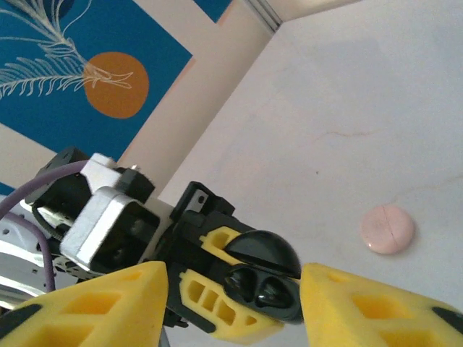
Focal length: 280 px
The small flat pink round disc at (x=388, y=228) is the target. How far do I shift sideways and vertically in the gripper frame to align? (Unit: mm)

It's 150 mm right and 97 mm down.

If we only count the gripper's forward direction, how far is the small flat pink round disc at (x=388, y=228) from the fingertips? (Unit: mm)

152 mm ahead.

